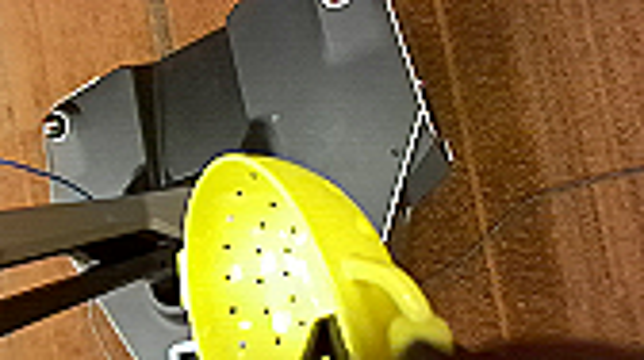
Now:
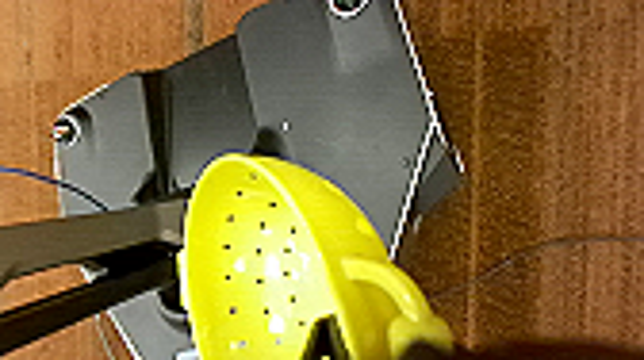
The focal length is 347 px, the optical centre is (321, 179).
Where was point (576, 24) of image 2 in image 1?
out of view
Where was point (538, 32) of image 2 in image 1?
out of view
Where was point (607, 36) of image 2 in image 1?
out of view
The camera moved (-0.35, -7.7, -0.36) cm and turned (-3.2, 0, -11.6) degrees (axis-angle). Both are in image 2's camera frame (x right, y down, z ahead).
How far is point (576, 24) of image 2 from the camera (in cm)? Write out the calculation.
Same point in image 1: out of view, so can't triangulate
Depth: about 61.1 cm
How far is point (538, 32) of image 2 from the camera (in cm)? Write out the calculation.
Same point in image 1: out of view, so can't triangulate
Depth: about 62.7 cm
